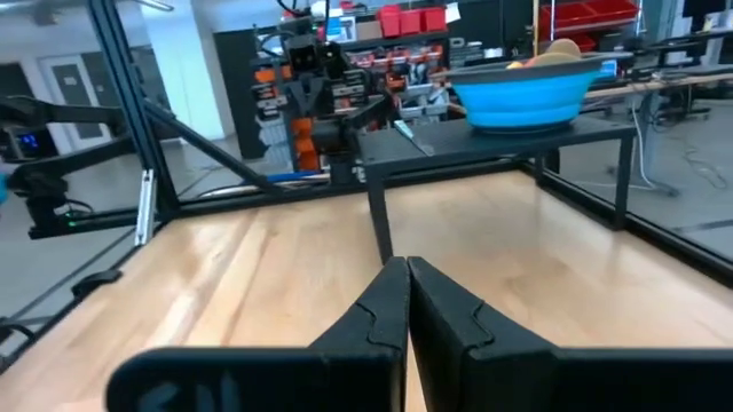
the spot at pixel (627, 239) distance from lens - 0.46 m
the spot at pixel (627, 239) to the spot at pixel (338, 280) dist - 0.36 m
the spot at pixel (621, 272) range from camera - 0.40 m
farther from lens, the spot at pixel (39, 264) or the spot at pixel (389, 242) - the spot at pixel (39, 264)
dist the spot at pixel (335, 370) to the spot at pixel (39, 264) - 3.60 m
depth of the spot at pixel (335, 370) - 0.03 m
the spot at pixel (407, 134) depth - 0.54 m
